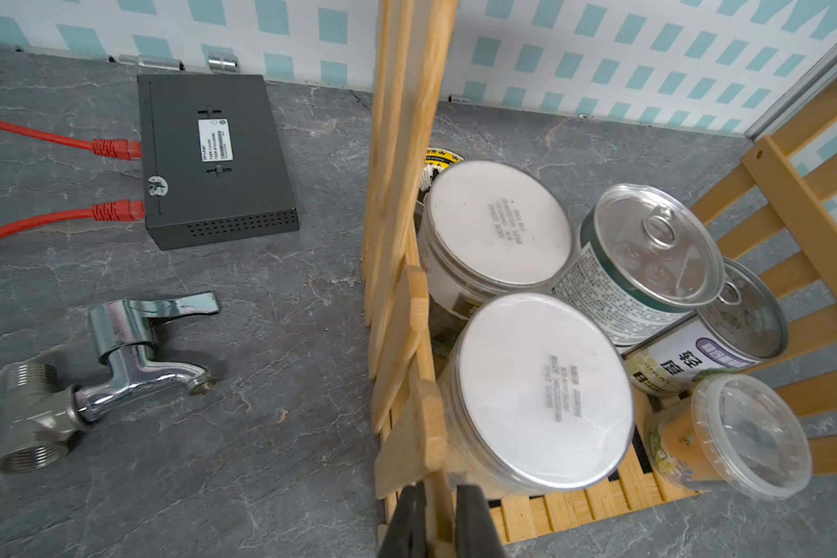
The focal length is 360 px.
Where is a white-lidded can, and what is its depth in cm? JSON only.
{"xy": [534, 385], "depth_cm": 15.1}
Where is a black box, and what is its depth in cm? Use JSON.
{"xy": [220, 191], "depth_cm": 27.0}
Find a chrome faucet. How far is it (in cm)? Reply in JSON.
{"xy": [43, 416], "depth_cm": 18.6}
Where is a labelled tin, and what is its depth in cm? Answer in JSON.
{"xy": [732, 336], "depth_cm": 22.1}
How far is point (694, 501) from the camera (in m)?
0.278
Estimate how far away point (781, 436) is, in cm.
21.7
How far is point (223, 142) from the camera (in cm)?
29.1
